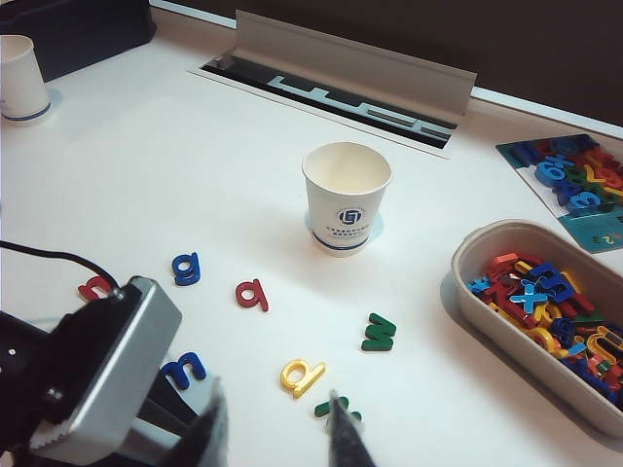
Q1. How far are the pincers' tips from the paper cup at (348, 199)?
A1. Approximately 26.2 centimeters.

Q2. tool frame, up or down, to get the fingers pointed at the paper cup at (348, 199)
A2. Down.

